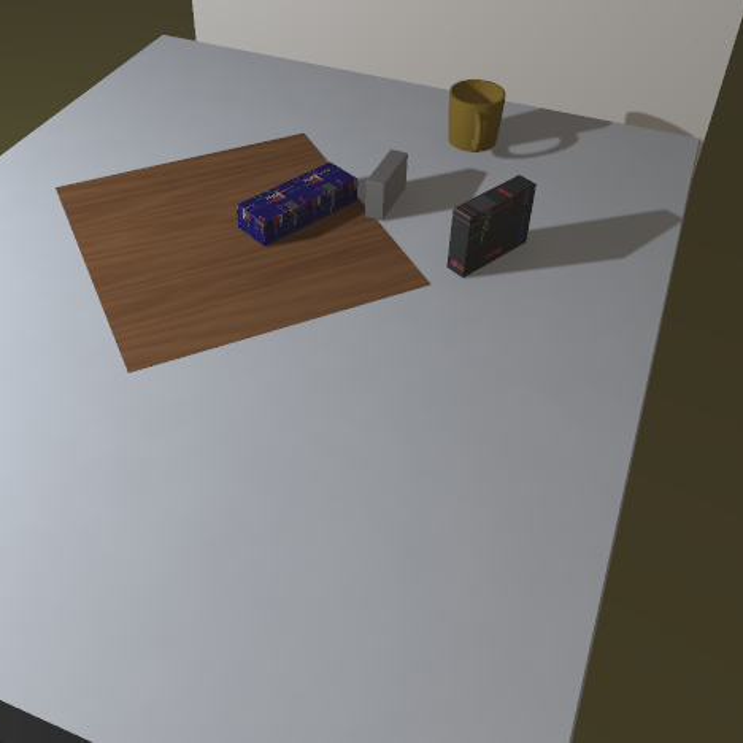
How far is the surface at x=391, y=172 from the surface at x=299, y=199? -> About 11.6 cm.
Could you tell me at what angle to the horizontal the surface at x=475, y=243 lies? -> About 90 deg.
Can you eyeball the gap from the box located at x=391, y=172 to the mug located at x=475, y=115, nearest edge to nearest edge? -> About 10.4 cm.
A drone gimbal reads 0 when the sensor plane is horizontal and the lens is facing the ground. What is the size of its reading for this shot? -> About 45 deg.
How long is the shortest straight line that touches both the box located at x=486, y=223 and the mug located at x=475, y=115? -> About 14.6 cm.
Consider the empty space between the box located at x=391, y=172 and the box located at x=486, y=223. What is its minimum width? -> About 11.5 cm.
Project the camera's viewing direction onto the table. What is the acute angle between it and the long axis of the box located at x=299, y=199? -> About 45 deg.
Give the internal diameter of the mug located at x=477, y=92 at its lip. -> About 6.8 cm.
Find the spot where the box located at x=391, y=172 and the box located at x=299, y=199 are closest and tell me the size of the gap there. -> About 2.2 cm.
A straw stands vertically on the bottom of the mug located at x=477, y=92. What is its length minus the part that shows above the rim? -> About 6.5 cm.
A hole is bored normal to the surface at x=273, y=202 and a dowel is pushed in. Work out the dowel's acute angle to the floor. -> About 90 deg.
